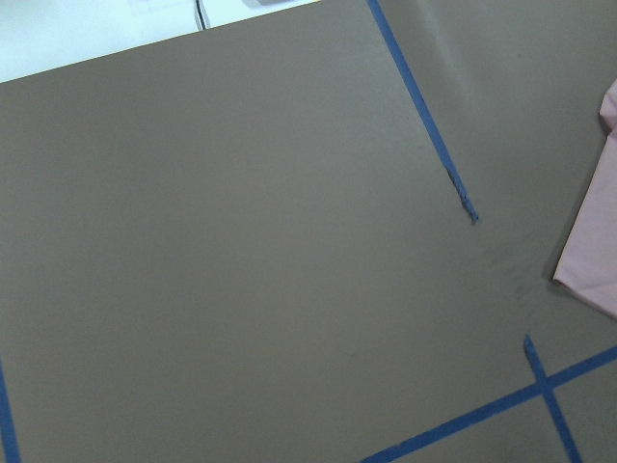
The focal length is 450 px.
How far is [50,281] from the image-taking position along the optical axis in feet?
1.159

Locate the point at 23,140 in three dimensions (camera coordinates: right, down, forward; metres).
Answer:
(-0.241, -0.079, 0.378)

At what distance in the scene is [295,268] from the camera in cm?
37.5

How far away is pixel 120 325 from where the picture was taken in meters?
0.351

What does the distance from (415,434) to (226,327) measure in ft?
0.566

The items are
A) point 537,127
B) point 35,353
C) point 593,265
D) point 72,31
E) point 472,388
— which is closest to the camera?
point 35,353

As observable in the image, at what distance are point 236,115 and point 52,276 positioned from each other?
0.665ft

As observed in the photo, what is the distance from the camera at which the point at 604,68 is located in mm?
459

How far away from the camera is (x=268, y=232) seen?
38.1 centimetres

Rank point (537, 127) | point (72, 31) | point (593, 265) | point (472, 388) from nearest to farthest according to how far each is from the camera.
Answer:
1. point (472, 388)
2. point (593, 265)
3. point (537, 127)
4. point (72, 31)

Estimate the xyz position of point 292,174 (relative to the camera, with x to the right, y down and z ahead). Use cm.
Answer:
(-1.4, -5.3, 39.5)

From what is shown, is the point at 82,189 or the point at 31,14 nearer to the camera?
the point at 82,189

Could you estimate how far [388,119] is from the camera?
41.8 centimetres

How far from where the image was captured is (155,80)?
1.321 ft

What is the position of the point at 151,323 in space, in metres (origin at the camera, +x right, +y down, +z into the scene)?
(-0.124, 0.071, 0.354)

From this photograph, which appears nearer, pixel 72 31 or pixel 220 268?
pixel 220 268

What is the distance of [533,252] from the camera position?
40.2 centimetres

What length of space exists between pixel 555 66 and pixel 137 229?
433 mm

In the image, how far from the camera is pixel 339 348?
1.194ft

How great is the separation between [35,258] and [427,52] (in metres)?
0.397

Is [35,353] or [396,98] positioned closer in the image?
[35,353]

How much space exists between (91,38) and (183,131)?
0.651ft

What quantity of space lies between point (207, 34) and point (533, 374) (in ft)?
1.372
